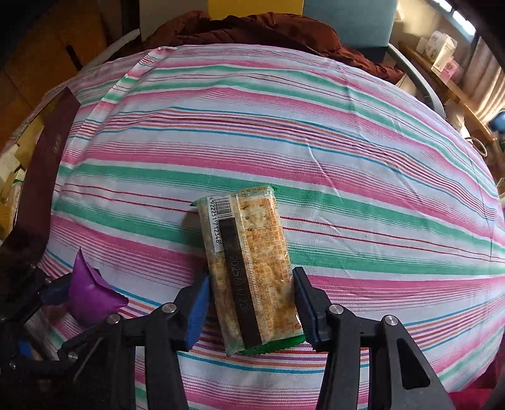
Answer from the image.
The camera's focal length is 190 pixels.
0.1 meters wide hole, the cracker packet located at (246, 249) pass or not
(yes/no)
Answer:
Yes.
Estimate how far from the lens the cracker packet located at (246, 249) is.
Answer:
About 4 inches from the camera.
